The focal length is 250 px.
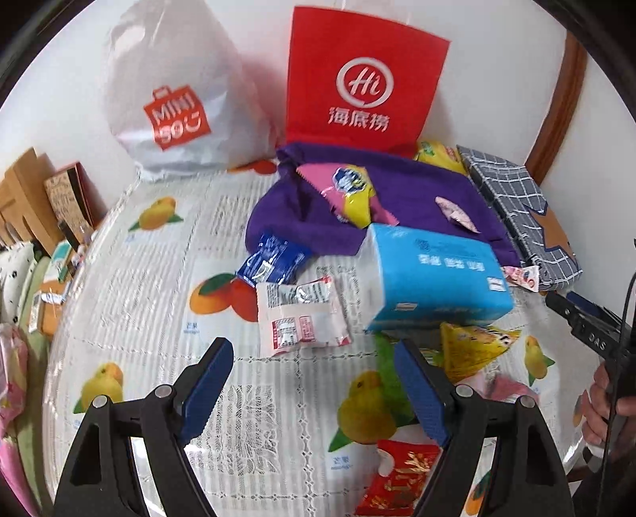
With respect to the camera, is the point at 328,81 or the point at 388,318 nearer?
the point at 388,318

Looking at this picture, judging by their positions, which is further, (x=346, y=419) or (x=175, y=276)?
(x=175, y=276)

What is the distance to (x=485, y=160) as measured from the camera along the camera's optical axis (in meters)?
0.425

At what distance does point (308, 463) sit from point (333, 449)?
0.88 inches

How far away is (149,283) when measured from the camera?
218 mm

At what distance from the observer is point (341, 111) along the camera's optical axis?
0.333 meters

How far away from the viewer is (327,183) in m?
0.268

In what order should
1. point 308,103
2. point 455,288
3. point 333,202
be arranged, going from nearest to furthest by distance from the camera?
point 455,288
point 333,202
point 308,103

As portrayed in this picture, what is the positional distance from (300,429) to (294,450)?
0.062 ft

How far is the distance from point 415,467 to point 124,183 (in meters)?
0.761

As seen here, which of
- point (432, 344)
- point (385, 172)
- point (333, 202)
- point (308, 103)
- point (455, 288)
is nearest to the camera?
point (455, 288)

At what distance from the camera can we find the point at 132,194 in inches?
12.23

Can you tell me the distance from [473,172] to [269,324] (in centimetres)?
45.2

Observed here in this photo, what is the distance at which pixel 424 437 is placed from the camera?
15.0 centimetres

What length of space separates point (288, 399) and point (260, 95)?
0.482m

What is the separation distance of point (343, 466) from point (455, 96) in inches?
25.43

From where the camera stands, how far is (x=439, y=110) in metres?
0.423

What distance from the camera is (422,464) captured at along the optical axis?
0.120 meters

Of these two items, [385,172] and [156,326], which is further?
[385,172]

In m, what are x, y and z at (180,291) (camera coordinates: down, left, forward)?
(0.032, 0.139, 0.218)

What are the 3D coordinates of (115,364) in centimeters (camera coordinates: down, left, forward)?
(9.7, 19.4, 15.6)

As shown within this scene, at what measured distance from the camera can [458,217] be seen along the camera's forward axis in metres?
0.321

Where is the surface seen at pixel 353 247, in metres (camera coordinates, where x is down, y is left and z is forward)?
(-0.011, -0.037, 0.259)
